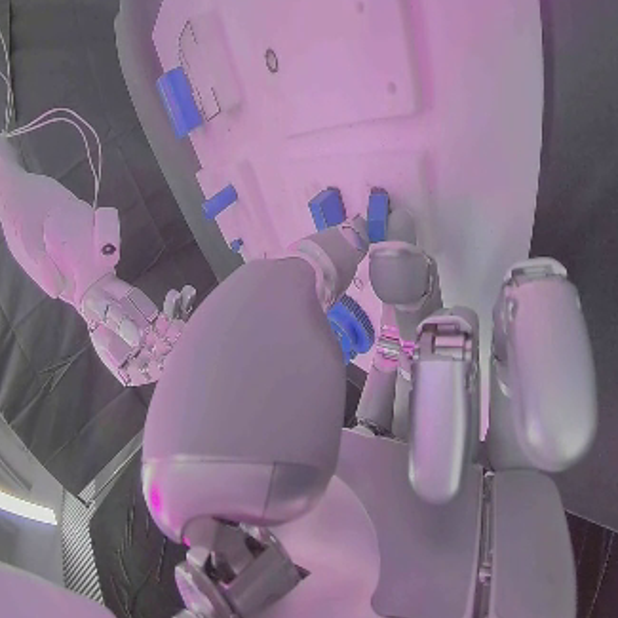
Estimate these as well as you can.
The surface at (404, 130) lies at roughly 0.102 meters from the camera.
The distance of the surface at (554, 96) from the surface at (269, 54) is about 0.150 meters.
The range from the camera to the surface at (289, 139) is 0.166 meters.
